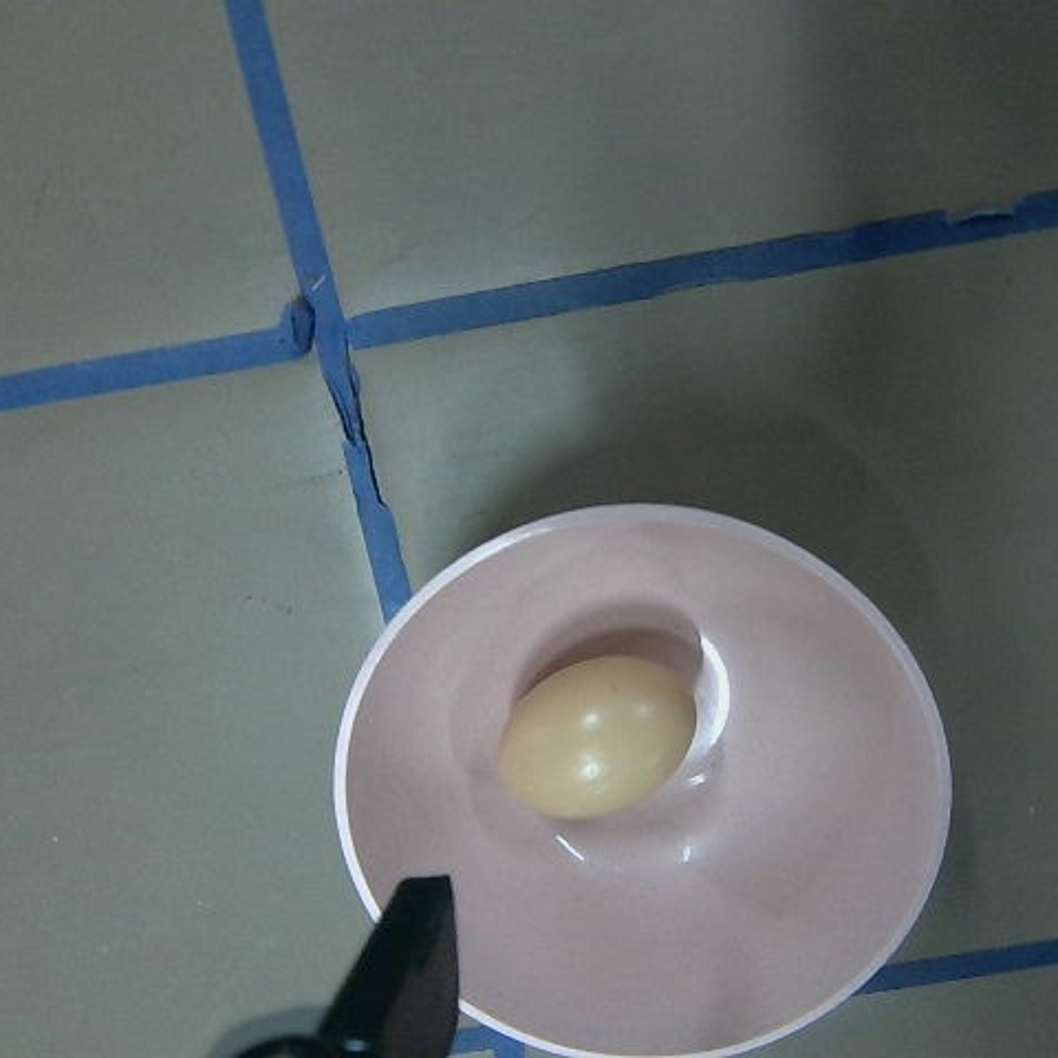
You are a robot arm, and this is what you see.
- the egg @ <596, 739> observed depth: 277 mm
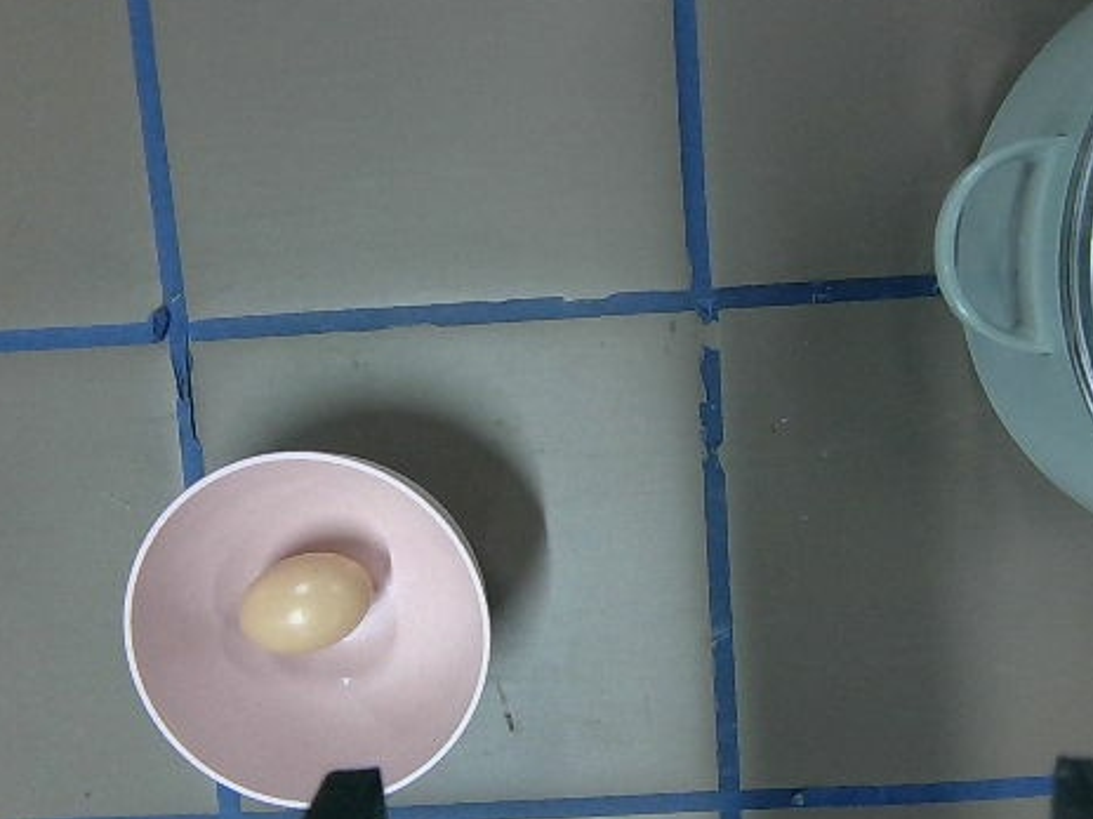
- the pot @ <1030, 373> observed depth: 398 mm
